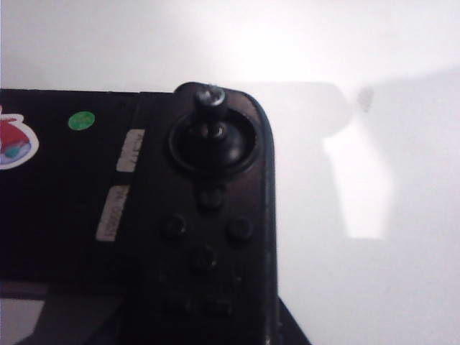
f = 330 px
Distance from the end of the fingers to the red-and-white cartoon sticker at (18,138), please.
9.0cm.

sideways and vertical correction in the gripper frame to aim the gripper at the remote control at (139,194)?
1.9cm to the left and 2.5cm up.

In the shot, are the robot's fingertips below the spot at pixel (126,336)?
No.

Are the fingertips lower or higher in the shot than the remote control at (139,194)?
Lower.

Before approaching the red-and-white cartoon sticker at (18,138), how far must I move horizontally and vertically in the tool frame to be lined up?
7.2cm to the left and 2.9cm up.

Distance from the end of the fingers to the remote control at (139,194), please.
3.6cm.

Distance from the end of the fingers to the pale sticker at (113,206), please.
4.0cm.

